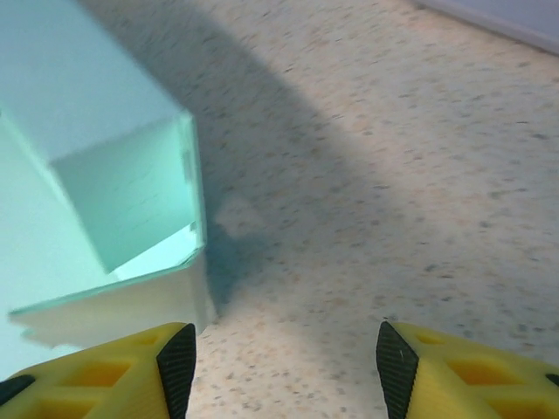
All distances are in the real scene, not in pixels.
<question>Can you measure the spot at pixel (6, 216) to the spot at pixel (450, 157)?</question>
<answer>roughly 0.257m</answer>
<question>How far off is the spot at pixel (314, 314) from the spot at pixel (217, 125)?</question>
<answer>roughly 0.123m</answer>
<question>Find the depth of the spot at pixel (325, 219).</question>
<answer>roughly 0.183m</answer>
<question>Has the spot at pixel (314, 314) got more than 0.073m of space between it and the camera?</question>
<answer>yep</answer>
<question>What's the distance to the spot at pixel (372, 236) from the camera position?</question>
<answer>roughly 0.178m</answer>
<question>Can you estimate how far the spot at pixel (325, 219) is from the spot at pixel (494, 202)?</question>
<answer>roughly 0.088m</answer>
